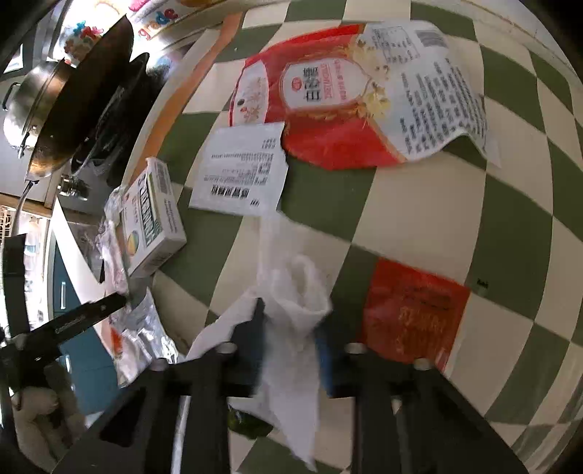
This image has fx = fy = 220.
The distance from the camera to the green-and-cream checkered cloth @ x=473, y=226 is 0.111 m.
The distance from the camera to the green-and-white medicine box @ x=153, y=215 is 0.180 m.
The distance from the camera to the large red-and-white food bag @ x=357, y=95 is 0.141 m.
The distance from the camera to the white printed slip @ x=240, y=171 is 0.180 m.
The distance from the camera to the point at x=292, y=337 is 0.107 m.
